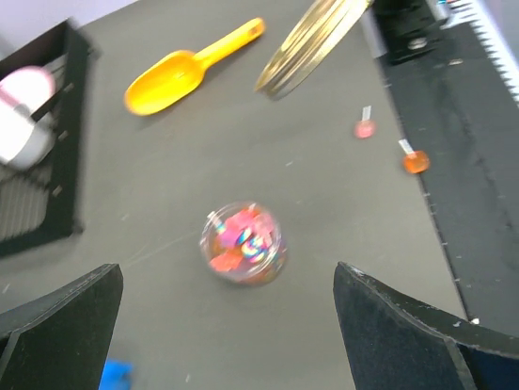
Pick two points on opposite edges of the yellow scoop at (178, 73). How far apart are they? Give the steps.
Physical size ≈ 23.3 cm
Opposite edges: (129, 109), (254, 19)
Apparent size = √((254 − 129)² + (109 − 19)²) = 154 px
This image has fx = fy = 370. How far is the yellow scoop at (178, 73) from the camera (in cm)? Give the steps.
Depth = focal length × physical size / apparent size = 370 × 23.3 / 154 = 56.0 cm
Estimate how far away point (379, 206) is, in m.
0.402
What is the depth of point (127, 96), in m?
0.531
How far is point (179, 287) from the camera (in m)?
0.452
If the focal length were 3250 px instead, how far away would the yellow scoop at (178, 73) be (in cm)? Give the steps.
Depth = focal length × physical size / apparent size = 3250 × 23.3 / 154 = 491.7 cm
